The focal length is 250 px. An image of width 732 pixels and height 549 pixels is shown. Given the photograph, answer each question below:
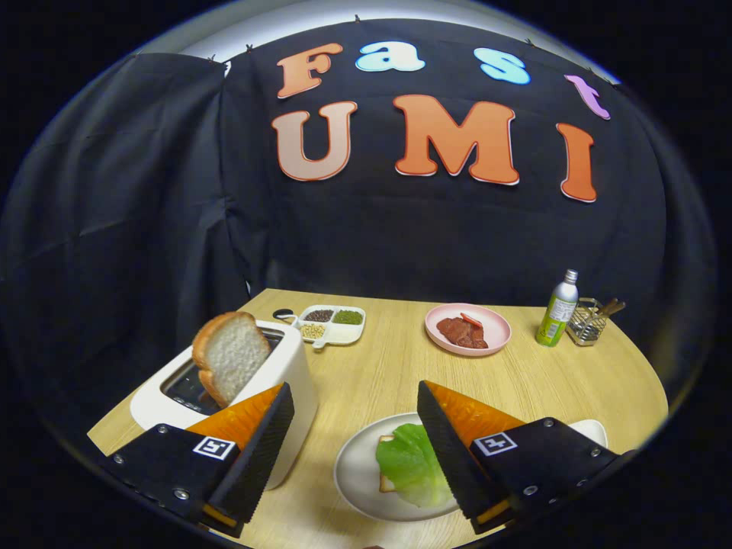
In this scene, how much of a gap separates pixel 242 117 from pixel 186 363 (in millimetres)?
1047

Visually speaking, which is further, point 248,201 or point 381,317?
point 248,201

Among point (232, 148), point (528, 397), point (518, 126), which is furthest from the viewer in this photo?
point (232, 148)

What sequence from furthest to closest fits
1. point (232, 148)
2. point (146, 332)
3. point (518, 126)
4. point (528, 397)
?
point (232, 148), point (146, 332), point (518, 126), point (528, 397)

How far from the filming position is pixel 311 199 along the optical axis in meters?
0.818

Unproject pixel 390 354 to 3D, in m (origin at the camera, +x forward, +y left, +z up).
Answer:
(0.478, -0.051, -0.185)

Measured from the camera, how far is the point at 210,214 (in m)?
0.799

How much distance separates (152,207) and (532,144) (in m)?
1.227

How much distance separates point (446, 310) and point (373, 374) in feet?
0.975

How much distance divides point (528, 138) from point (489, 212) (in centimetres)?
32.2

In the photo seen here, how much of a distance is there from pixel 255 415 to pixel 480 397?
386 mm

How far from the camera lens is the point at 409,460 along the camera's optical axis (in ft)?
0.686

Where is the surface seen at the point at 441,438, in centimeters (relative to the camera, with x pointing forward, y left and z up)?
(8.8, -3.6, -8.7)

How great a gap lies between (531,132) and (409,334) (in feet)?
2.544

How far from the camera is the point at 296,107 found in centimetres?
68.5

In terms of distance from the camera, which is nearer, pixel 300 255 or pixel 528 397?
pixel 528 397

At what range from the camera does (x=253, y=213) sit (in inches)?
35.49

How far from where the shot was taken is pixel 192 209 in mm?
731

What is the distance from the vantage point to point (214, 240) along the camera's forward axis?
0.836m

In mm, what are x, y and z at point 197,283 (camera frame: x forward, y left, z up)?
(778, 622, -31)

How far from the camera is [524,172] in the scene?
0.577 meters

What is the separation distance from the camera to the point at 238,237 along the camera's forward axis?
2.953ft

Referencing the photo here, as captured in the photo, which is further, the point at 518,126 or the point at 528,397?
the point at 518,126
